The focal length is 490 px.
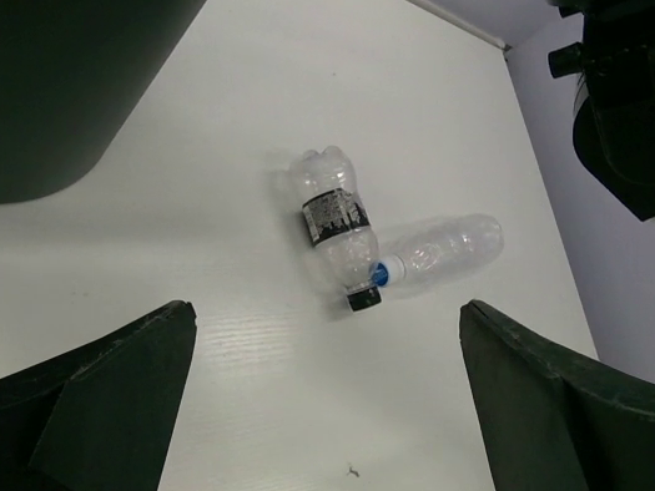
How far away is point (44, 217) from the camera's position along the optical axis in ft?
1.129

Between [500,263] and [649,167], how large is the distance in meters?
0.521

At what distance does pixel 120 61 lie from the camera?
0.228 metres

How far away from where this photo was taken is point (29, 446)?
0.073 metres

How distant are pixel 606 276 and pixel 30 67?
86.0 cm

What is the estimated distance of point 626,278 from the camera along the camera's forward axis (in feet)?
2.576

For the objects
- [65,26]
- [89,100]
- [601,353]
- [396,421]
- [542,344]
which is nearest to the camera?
[542,344]

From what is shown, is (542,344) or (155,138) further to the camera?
(155,138)

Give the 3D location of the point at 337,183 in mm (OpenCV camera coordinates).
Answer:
(9, -57, 451)

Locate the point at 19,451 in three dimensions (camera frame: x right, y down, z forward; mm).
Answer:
(-44, 30, 71)

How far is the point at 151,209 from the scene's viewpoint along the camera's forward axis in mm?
393

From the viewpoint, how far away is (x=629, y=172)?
17.3 centimetres

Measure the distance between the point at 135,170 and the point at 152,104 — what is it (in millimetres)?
68

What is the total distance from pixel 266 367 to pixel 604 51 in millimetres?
333

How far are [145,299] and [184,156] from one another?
13.2cm

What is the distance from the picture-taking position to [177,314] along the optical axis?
134 millimetres

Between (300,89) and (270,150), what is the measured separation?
9.9 centimetres

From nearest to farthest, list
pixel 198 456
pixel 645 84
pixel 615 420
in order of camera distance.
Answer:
pixel 615 420 → pixel 645 84 → pixel 198 456

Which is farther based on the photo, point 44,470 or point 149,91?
point 149,91

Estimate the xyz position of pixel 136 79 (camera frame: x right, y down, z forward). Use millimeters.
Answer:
(-100, -87, 260)

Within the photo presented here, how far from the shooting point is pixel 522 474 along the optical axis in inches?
3.76

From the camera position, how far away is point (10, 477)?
0.069 m

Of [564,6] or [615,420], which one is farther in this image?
[564,6]
